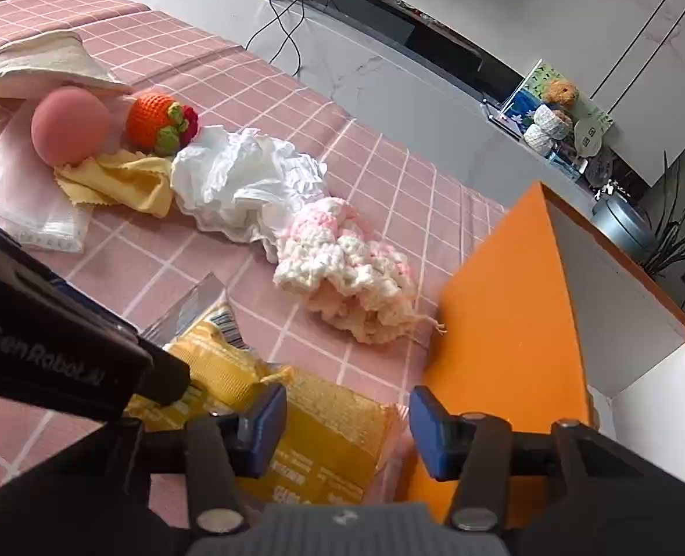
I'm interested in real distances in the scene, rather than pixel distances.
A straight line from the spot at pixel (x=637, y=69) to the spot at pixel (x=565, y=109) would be 15.5 inches long.
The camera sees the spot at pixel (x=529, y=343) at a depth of 6.7 inches.
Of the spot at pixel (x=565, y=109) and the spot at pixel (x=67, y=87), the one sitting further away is the spot at pixel (x=565, y=109).
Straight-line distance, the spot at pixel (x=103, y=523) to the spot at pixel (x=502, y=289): 8.6 inches.
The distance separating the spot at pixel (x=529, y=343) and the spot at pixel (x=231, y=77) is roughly 16.7 inches.
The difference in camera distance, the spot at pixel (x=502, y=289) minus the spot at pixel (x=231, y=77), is -8.5 inches.
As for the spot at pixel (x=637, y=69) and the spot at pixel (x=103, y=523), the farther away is the spot at pixel (x=637, y=69).
